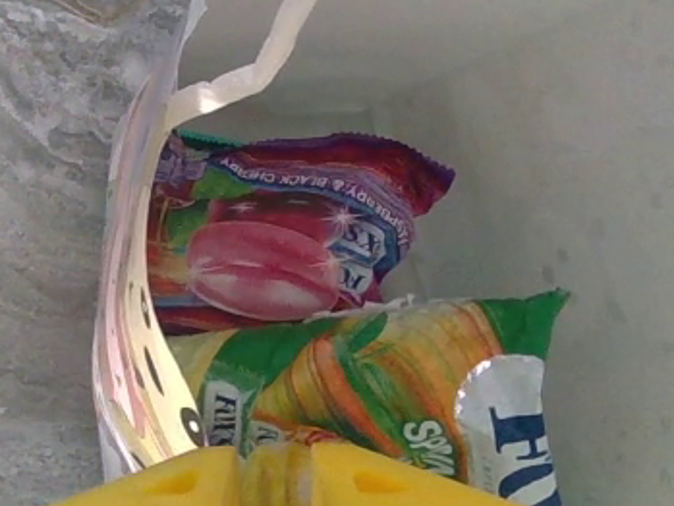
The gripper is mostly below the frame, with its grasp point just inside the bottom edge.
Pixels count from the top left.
The green-yellow snack at pixel [406, 383] sits 4.7 inches from the gripper's fingertips.
Along where the gripper points, the separation between its tips and the purple-red snack at pixel [280, 242] is 5.9 inches.
